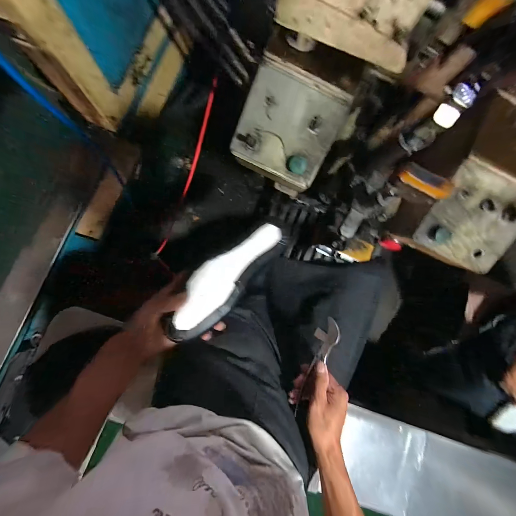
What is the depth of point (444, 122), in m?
0.449
